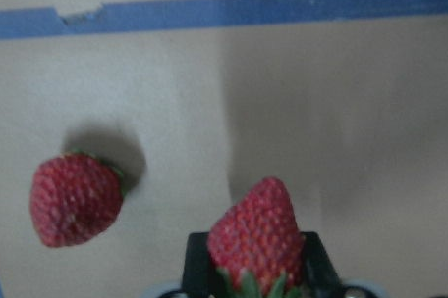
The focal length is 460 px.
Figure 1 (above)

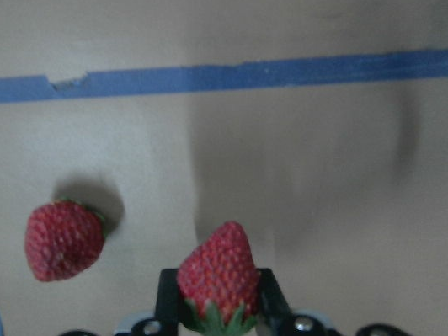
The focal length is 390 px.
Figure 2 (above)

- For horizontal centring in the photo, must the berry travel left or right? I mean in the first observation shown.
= right
